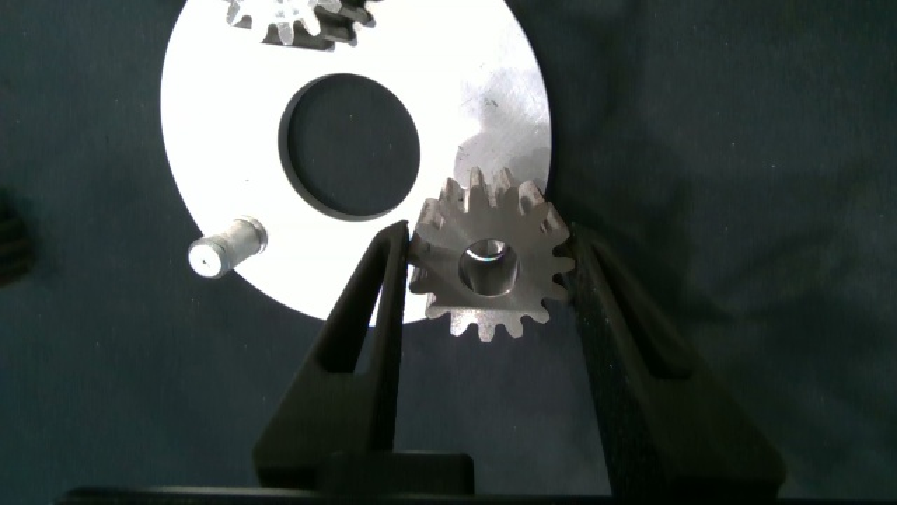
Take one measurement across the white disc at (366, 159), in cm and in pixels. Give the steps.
True size: about 13.8 cm
Edges: (168, 159), (548, 159)
Size in pixels = 548 - 168 = 380 px
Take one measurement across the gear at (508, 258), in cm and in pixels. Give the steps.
True size: about 3.9 cm
Edges: (414, 236), (565, 272)
Size in pixels = sqrt((565 - 414)^2 + (272 - 236)^2) = 155 px
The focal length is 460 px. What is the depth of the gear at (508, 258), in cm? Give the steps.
Depth = focal length * true size / size in pixels = 460 * 3.9 / 155 = 11.6 cm
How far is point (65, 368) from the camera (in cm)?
21.6
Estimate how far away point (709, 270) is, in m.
0.166
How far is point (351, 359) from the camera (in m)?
0.088
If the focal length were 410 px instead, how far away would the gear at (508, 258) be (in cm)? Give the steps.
Depth = focal length * true size / size in pixels = 410 * 3.9 / 155 = 10.3 cm
